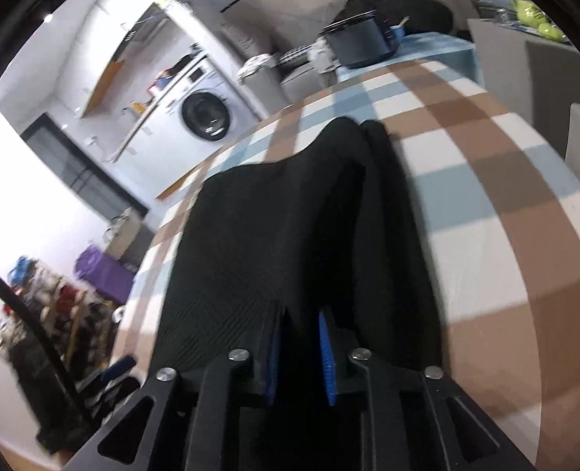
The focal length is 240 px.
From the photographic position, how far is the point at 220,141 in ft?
7.004

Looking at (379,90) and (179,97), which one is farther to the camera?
(179,97)

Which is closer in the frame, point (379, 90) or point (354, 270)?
point (354, 270)

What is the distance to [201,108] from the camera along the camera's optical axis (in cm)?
187.5

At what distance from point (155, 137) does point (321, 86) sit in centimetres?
183.3

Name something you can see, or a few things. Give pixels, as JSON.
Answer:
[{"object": "black garment", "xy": [272, 232]}]

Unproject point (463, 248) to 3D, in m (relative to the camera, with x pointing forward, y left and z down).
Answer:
(0.114, -0.102, 0.006)

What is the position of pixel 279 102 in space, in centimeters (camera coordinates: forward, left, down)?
(158.8, 8.5, -100.3)

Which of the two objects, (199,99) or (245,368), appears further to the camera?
(199,99)

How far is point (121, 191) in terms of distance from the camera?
8.398 feet

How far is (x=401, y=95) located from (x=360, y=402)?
0.327 meters

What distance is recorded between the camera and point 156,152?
2323 mm

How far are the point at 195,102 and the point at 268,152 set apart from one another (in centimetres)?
202.3

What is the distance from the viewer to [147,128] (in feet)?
6.808

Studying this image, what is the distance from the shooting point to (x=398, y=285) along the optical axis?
11.7cm

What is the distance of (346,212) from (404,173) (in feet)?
0.223

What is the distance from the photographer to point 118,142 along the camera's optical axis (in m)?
2.522

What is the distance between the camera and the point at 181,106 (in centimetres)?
180.9
